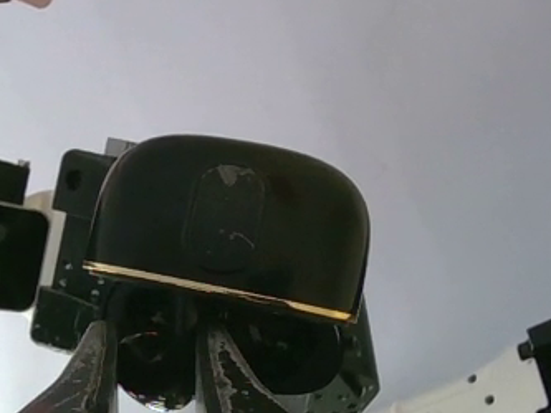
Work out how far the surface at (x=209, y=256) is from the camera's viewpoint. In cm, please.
Looks like 12.8 cm.

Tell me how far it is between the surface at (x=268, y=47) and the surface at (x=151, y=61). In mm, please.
Around 124 mm.

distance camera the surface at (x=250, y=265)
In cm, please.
Depth: 12.8 cm.

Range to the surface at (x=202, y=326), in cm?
That's 13.4 cm.

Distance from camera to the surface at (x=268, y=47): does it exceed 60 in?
No.

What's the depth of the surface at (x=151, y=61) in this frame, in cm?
74.4 cm from the camera.

